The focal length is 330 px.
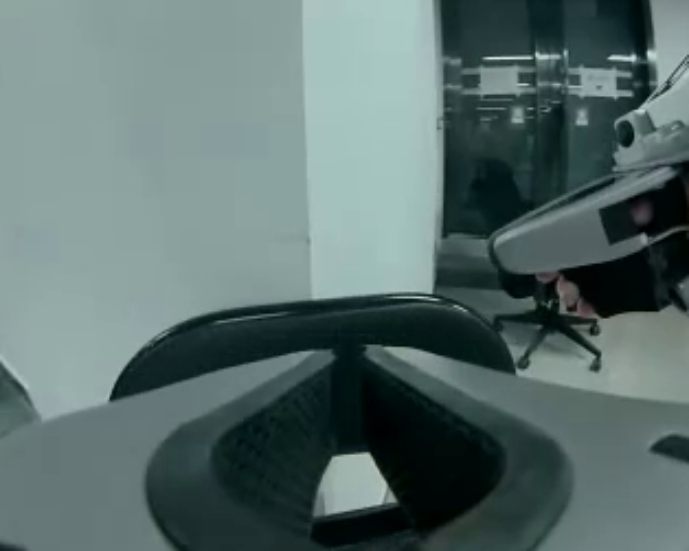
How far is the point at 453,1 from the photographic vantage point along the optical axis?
194.0cm

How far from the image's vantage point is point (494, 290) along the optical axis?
2509mm

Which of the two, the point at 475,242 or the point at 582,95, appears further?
the point at 475,242

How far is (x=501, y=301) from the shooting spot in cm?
232.9

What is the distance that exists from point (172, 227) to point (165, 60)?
0.196 meters

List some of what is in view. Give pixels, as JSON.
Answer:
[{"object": "curved backrest", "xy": [275, 328]}]

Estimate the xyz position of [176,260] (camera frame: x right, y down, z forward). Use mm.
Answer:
(-203, -12, 383)

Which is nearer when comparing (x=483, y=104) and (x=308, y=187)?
(x=308, y=187)

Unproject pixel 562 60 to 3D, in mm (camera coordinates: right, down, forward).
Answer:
(1675, -1514, 1861)

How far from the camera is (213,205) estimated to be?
1.097 ft

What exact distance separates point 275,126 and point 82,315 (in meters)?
0.539

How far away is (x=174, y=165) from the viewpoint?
336 millimetres

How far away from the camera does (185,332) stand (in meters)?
0.309

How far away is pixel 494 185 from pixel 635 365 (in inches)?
51.29

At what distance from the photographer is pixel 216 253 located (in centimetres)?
35.5

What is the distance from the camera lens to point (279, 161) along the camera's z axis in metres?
0.292

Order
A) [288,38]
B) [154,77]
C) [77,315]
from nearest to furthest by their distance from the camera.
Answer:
1. [288,38]
2. [154,77]
3. [77,315]

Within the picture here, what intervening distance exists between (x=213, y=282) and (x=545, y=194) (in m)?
2.720
